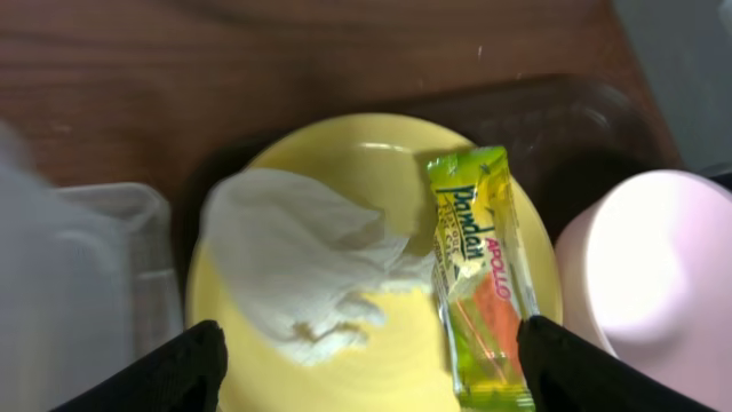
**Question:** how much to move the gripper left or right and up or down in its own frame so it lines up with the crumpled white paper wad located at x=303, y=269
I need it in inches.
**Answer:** Aligning the claw with the crumpled white paper wad located at x=303, y=269 in the gripper frame takes 1.2 in to the left and 1.3 in down.

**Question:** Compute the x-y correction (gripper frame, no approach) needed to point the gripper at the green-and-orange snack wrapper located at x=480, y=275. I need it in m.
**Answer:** Move 0.060 m to the right and 0.047 m down.

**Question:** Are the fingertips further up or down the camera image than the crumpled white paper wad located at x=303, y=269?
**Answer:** The fingertips are further down in the camera image.

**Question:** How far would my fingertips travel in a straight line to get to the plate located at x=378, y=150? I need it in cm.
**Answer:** About 13.8 cm from the plate located at x=378, y=150.

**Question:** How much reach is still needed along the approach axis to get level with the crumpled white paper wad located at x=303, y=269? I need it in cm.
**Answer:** Looks like 7.7 cm.

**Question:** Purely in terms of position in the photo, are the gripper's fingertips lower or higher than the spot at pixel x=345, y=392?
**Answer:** In the photo, the gripper's fingertips appear higher than the spot at pixel x=345, y=392.

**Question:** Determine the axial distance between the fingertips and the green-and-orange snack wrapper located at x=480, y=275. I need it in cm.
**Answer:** Roughly 9.1 cm ahead of the tips.

